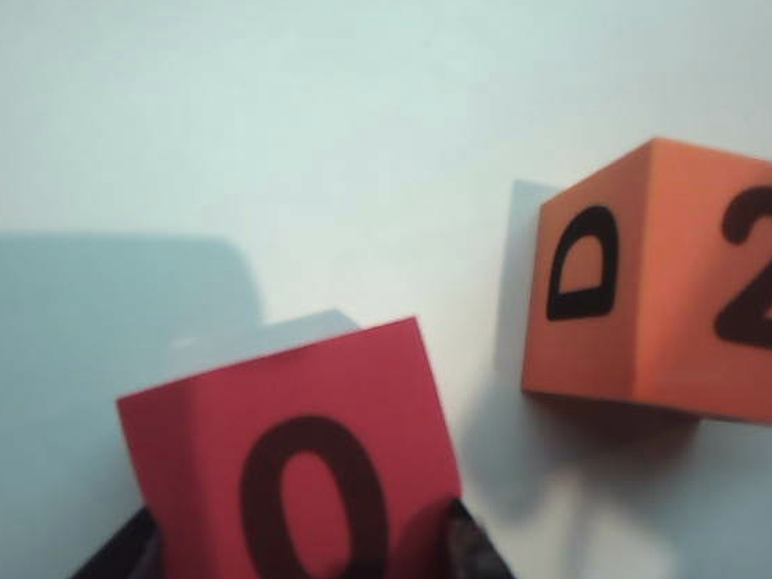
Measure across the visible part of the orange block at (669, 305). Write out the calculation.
Real span ≈ 4.9 cm
Edges: (658, 404), (689, 146)
Span in pixels = √((689 - 658)² + (404 - 146)²) = 260 px
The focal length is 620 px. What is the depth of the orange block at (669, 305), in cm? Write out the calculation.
Distance = focal length × real span / span in pixels = 620 × 4.9 / 260 = 11.7 cm
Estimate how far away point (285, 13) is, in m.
0.165
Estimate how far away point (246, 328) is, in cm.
15.2
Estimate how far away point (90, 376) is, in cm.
14.5
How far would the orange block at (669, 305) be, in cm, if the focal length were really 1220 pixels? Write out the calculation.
Distance = focal length × real span / span in pixels = 1220 × 4.9 / 260 = 23.0 cm
